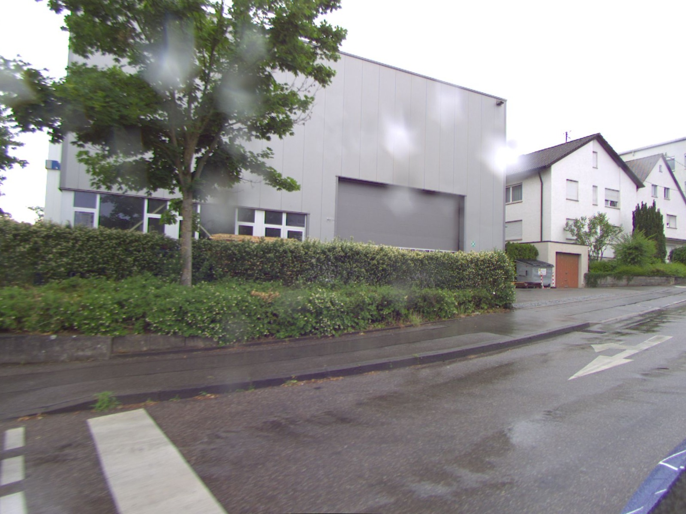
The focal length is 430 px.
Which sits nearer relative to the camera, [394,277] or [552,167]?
[394,277]

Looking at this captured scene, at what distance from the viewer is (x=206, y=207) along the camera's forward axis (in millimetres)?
17799

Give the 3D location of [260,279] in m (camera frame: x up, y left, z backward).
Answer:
(-0.46, 1.80, -9.17)

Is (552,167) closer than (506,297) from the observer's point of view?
No

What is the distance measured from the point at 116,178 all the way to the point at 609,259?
28.4m

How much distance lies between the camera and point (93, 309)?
6.44 metres

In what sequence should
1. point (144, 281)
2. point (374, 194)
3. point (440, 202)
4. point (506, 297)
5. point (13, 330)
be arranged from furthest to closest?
point (440, 202), point (374, 194), point (506, 297), point (144, 281), point (13, 330)

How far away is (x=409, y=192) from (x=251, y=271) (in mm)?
15059

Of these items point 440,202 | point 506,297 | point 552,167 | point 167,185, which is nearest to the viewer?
point 167,185

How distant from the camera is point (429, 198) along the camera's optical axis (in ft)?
77.1

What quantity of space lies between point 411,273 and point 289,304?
4135mm

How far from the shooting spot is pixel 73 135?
7347 mm

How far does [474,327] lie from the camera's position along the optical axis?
11068 mm

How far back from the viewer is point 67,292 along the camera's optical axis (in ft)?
23.3

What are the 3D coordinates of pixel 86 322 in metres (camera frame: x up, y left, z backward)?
(-0.95, 3.88, -6.35)

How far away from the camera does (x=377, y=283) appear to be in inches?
408

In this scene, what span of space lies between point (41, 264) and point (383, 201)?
16606mm

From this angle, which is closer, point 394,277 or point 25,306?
point 25,306

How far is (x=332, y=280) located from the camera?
9756mm

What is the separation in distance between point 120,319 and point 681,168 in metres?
66.0

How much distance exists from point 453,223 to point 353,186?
6.56m

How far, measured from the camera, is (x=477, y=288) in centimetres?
1146

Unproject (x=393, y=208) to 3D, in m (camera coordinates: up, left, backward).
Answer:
(2.43, -2.67, -22.42)
